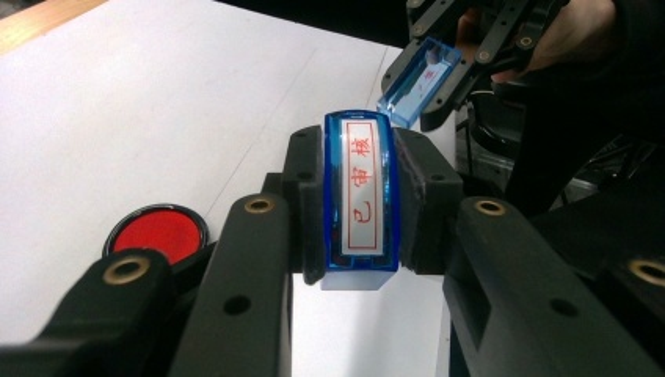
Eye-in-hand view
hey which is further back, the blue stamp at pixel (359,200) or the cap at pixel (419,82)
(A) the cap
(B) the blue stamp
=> A
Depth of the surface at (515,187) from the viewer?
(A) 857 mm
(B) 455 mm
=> B
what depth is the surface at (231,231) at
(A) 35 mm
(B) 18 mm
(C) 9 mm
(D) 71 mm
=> D
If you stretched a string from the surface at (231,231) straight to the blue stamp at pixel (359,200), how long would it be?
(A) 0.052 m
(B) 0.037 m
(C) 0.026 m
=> B
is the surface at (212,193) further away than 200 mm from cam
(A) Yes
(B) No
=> A
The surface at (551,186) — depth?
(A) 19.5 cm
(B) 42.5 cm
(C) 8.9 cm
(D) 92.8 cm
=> B
